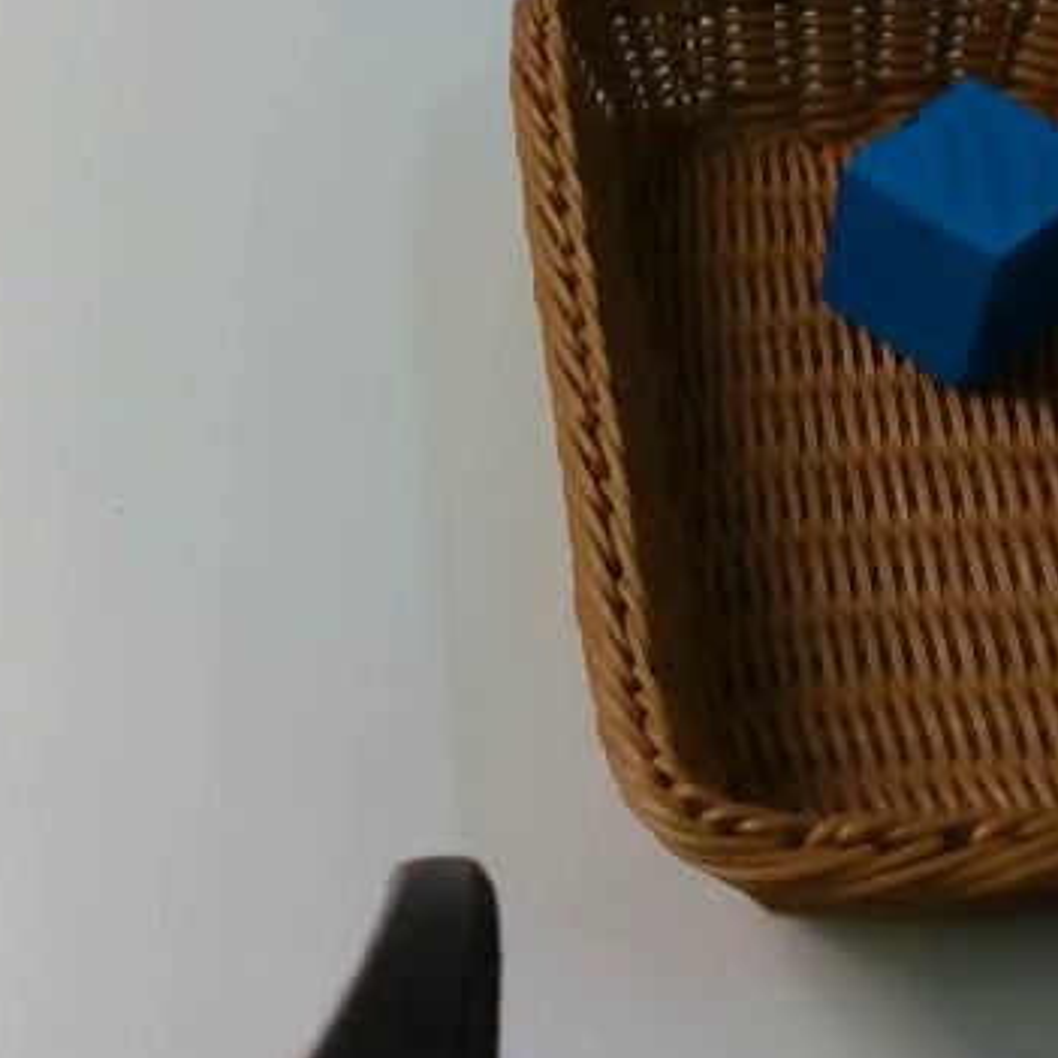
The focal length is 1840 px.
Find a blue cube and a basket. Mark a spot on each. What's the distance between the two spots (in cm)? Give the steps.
Blue cube: at (969, 218), depth: about 46.2 cm
Basket: at (1050, 631), depth: about 45.3 cm
Gap in the image plane: about 10.3 cm
Depth gap = 46.2 - 45.3 = 0.9 cm
Total distance = sqrt(gap in the image plane^2 + depth gap^2) = sqrt(10.3^2 + 0.9^2) = 10.3 cm
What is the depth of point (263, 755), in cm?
44.9
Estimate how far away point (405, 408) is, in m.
0.516
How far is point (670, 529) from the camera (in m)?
0.471
